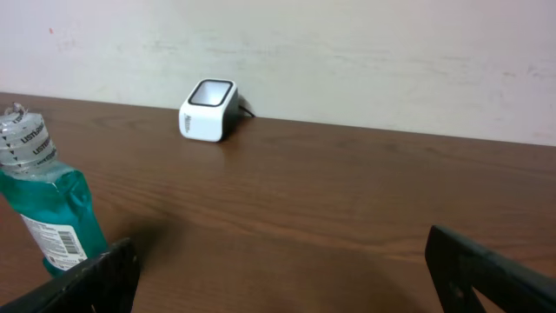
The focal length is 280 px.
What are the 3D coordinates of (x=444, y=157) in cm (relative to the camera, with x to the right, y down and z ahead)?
(29.1, 0.4, 48.3)

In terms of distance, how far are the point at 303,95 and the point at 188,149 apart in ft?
0.823

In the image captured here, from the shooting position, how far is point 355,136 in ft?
1.799

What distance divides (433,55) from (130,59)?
61.6 cm

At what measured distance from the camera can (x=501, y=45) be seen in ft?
1.524

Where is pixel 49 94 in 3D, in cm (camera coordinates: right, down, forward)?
(-58.6, -15.8, 72.2)

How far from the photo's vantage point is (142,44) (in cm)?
60.1

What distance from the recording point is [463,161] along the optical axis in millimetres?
475

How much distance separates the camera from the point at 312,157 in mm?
478

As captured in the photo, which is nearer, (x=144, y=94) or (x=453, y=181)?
(x=453, y=181)

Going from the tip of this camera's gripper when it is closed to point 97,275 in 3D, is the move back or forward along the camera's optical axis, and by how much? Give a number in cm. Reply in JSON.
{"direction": "back", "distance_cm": 2.1}

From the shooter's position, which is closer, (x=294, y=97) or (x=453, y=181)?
(x=453, y=181)

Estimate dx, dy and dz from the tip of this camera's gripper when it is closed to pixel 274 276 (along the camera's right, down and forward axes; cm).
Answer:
(-0.1, 8.5, 18.5)

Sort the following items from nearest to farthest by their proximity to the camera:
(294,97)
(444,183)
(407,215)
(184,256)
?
(184,256) → (407,215) → (444,183) → (294,97)

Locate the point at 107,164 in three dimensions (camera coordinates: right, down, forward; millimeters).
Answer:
(-271, 15, 451)

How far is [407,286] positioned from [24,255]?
1.297 feet

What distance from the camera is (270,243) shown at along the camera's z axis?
1.033 ft

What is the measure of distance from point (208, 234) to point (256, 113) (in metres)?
0.348

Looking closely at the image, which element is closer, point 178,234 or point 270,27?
point 178,234

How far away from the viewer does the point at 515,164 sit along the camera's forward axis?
1.527 feet

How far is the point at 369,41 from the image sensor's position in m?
0.503

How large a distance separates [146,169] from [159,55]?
0.291 metres

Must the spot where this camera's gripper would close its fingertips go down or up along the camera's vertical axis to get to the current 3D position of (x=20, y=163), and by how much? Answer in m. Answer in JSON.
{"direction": "up", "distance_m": 0.029}

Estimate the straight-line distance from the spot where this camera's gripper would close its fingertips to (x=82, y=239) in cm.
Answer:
20.5

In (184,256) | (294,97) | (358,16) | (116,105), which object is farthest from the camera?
(116,105)

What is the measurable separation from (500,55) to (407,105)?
16.1cm

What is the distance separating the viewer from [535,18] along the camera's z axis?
439mm
